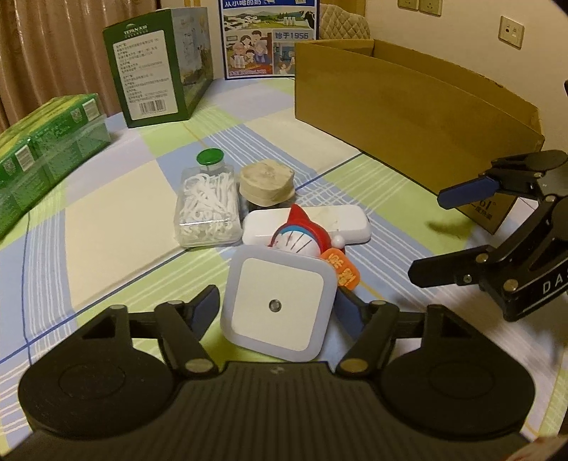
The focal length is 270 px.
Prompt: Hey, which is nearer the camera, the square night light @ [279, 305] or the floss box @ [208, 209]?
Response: The square night light.

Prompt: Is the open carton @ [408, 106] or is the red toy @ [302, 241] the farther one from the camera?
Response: The open carton.

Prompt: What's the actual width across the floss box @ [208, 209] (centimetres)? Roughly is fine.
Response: 6 cm.

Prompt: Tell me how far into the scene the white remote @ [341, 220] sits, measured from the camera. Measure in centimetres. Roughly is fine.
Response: 23 cm.

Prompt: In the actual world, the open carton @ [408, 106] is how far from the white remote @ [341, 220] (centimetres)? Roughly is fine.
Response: 15 cm.

